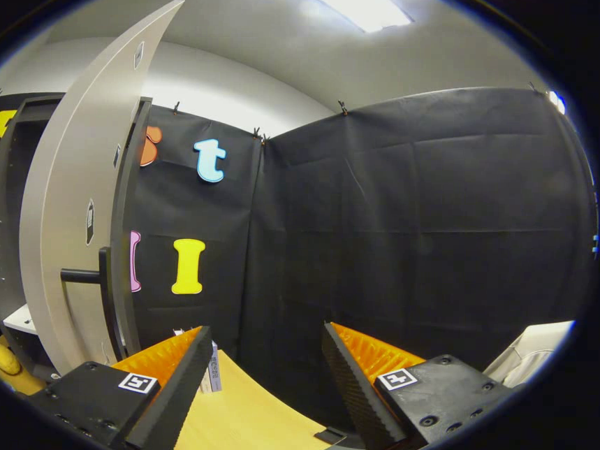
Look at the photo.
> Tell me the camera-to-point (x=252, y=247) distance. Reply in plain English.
Its depth is about 1196 millimetres.
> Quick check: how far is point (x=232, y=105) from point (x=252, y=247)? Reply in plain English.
The distance is about 1080 millimetres.
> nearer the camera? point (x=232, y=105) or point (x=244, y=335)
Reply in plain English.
Point (x=244, y=335), it seems.
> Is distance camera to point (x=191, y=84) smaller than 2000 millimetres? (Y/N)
Y.
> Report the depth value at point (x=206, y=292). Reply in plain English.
About 994 millimetres.
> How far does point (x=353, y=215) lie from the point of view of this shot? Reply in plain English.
It's 820 millimetres away.
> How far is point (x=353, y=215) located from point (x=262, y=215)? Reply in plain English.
Roughly 562 millimetres in a straight line.
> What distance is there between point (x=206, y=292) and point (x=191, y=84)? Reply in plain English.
I'd say 1415 millimetres.
